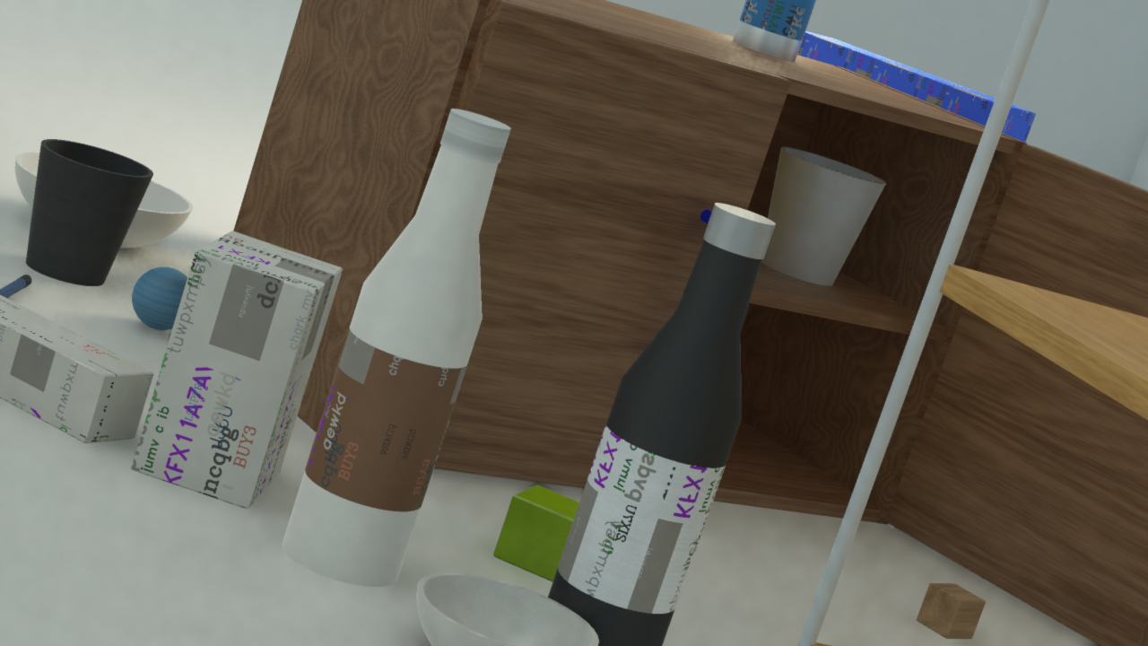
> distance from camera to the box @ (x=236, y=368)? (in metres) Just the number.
1.18
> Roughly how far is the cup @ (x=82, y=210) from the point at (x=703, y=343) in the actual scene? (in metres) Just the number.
0.56
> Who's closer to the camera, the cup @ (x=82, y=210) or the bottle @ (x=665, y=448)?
bottle
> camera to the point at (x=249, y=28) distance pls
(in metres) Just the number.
3.11
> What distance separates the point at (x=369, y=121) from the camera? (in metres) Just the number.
1.37
